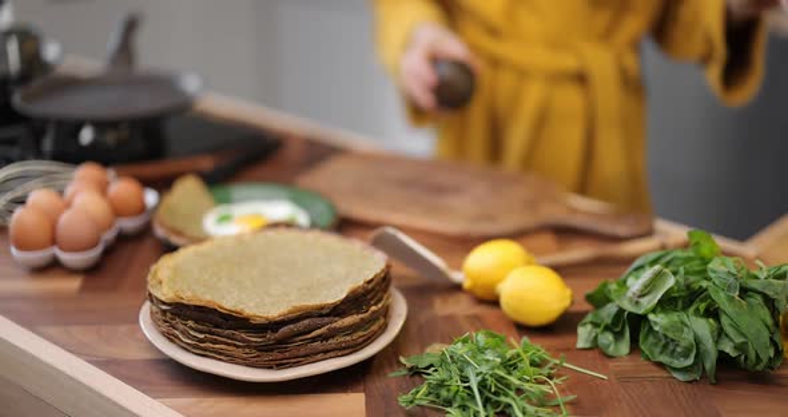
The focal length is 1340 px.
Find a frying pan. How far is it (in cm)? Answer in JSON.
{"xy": [111, 88], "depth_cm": 174.7}
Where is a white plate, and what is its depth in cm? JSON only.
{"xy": [275, 373], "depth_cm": 123.0}
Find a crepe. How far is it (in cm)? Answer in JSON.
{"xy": [271, 298], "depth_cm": 127.2}
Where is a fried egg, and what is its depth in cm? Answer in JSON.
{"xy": [253, 217], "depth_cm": 155.8}
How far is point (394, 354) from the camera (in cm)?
130.3
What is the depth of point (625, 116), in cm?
196.6
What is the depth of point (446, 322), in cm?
136.4
